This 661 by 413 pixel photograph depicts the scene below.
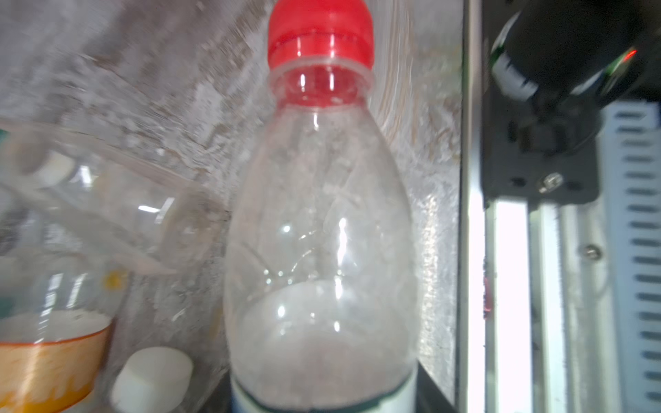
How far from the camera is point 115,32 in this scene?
0.234m

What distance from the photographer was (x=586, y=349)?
0.493 feet

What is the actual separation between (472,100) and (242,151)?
0.191 meters

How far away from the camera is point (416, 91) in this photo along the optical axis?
0.627 ft

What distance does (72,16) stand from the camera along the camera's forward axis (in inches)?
9.58

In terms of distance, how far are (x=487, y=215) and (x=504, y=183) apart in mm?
24

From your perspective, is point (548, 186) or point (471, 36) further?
point (471, 36)

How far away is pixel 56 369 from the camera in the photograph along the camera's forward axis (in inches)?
5.35

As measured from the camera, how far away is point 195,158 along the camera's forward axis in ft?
0.657

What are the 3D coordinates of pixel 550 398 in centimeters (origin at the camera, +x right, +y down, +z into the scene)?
(14.7, 11.2, 14.9)

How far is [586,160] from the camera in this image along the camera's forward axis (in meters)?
0.162

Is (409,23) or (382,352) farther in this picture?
(409,23)

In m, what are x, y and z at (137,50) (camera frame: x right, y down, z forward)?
(-0.182, -0.149, 0.227)

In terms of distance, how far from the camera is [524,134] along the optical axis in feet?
0.547

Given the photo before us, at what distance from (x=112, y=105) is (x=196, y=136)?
94 millimetres

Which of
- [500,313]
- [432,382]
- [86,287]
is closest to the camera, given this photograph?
[432,382]

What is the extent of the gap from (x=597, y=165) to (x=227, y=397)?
25.1 cm
